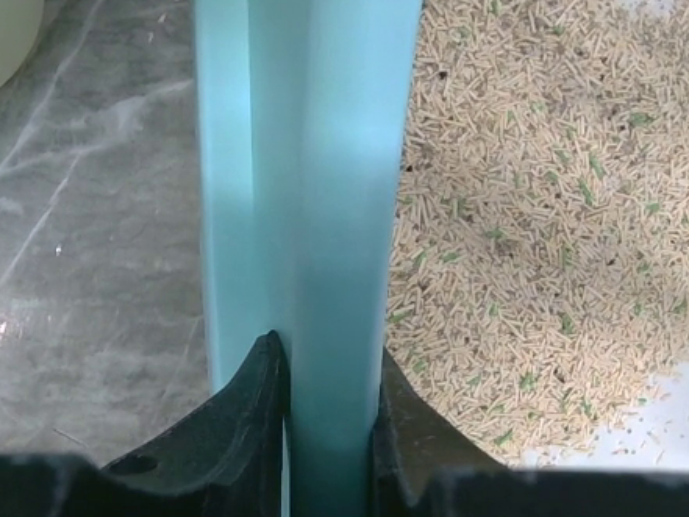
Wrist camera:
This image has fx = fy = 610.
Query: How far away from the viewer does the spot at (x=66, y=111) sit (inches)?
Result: Estimated at 9.3in.
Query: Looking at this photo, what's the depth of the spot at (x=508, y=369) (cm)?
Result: About 29.8cm.
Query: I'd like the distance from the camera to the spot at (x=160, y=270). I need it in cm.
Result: It's about 25.4cm away.
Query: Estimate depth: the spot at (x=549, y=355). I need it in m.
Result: The camera is 0.302m from the spot at (x=549, y=355).
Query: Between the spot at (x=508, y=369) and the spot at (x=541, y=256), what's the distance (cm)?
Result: About 5.8cm apart.
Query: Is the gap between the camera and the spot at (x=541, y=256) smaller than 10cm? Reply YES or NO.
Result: NO
